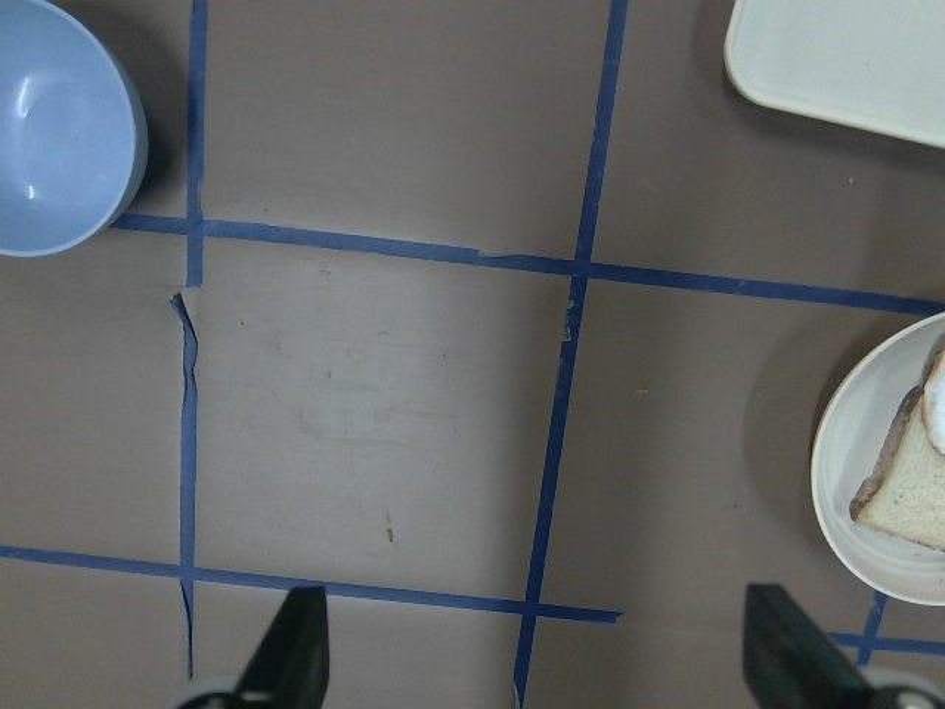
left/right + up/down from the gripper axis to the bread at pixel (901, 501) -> The alignment correction needed for the bread at pixel (901, 501) in the gripper frame is 258 mm to the right and 66 mm down.
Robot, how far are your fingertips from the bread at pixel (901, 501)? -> The distance separating the bread at pixel (901, 501) from the fingertips is 382 mm.
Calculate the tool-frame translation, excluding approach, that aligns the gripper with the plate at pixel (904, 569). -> The in-plane displacement from the gripper axis to the plate at pixel (904, 569) amounts to 272 mm to the right and 118 mm down.
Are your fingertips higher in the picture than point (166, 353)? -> No.
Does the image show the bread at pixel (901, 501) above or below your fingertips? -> In the image, the bread at pixel (901, 501) is above the fingertips.
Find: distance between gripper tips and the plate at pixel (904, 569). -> Distance from the fingertips to the plate at pixel (904, 569): 413 mm.
